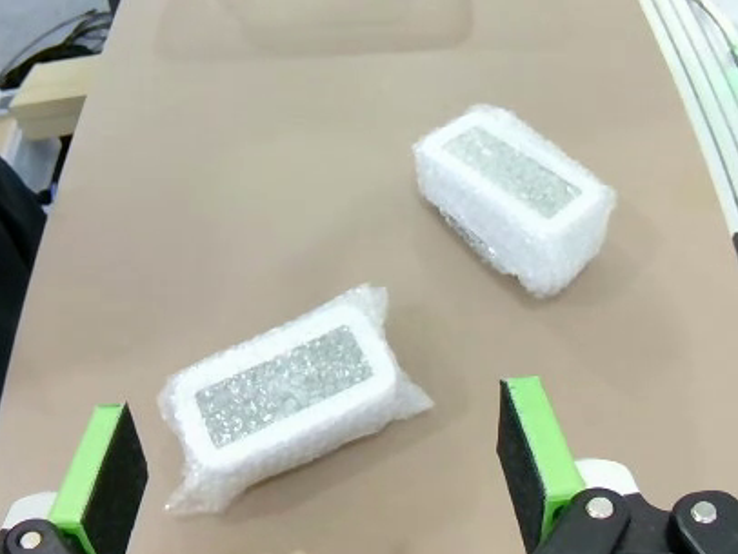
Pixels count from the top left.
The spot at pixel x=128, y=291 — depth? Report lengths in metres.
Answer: Approx. 0.51 metres.
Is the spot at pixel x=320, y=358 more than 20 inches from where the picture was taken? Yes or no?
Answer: No.
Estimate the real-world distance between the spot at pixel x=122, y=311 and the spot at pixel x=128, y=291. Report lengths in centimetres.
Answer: Approx. 2 centimetres.
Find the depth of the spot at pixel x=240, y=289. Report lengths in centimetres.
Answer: Approx. 51 centimetres.
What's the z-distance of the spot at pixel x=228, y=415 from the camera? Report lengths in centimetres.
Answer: Approx. 40 centimetres.
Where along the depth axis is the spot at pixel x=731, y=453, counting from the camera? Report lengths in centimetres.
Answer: Approx. 42 centimetres.
